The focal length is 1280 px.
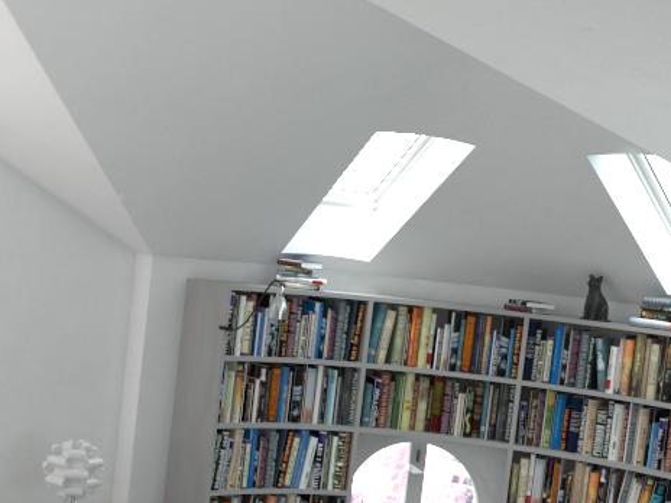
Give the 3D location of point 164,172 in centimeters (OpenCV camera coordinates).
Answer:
(-82, -38, 612)

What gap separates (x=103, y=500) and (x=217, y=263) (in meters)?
1.50

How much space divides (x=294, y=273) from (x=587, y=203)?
5.42 feet

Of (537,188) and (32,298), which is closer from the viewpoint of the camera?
(32,298)

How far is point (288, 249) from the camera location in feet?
24.6

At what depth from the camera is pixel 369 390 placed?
298 inches

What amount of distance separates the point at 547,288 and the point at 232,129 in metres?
2.67

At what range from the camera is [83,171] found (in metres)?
6.00

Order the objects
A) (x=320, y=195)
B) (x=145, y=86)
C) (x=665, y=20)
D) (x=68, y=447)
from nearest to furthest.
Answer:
(x=665, y=20), (x=145, y=86), (x=68, y=447), (x=320, y=195)

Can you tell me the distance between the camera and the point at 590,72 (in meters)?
3.48

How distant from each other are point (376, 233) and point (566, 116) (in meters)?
1.59

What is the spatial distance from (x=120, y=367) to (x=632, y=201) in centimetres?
292

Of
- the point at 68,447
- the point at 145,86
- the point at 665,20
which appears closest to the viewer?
the point at 665,20

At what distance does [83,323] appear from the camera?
683 centimetres

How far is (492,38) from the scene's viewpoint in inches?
138

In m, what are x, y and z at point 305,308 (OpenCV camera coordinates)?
(-0.18, 0.33, 7.52)

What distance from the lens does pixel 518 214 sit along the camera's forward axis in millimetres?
7234

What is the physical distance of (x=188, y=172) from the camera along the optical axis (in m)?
6.21

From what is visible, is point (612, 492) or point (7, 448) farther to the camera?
point (612, 492)

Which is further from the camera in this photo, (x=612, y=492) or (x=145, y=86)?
(x=612, y=492)

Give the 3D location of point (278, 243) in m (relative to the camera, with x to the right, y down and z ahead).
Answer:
(-0.33, -0.04, 7.36)

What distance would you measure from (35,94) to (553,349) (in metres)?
3.62

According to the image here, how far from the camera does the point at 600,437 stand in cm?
748
